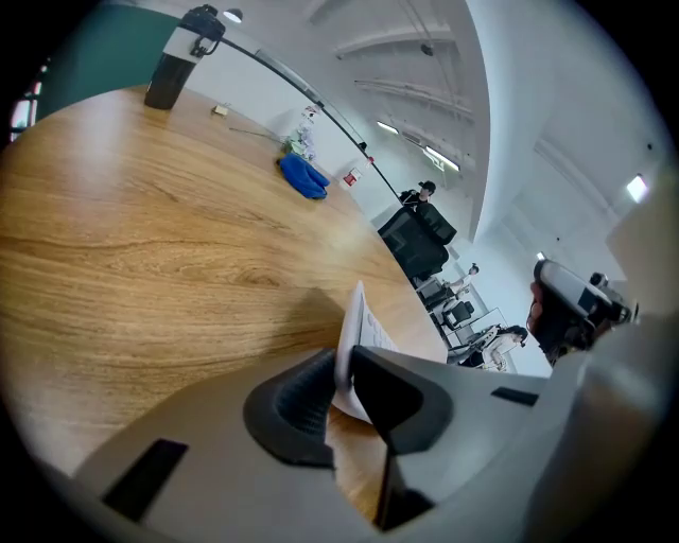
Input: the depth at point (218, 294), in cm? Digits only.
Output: 9.9
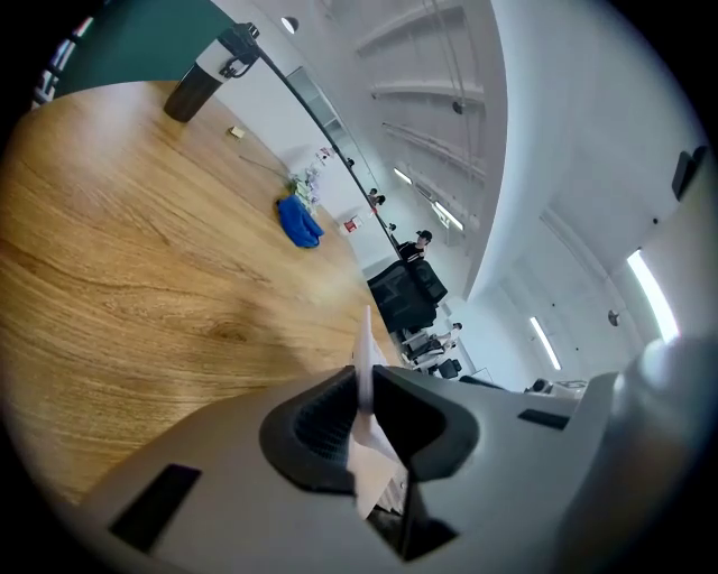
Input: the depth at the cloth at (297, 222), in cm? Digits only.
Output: 34.9
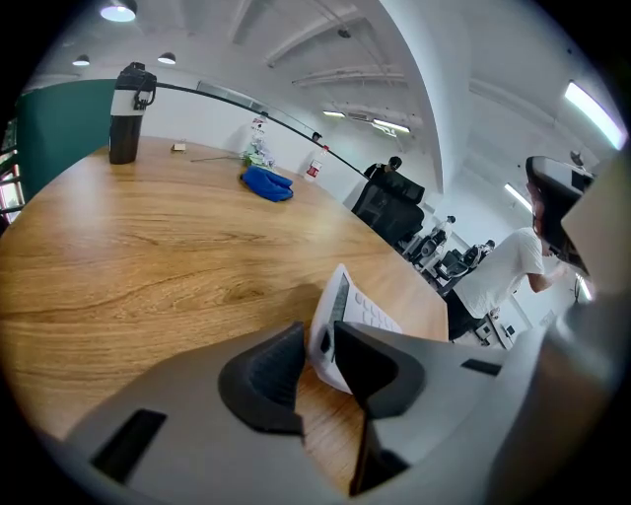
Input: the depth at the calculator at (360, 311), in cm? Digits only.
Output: 14.7
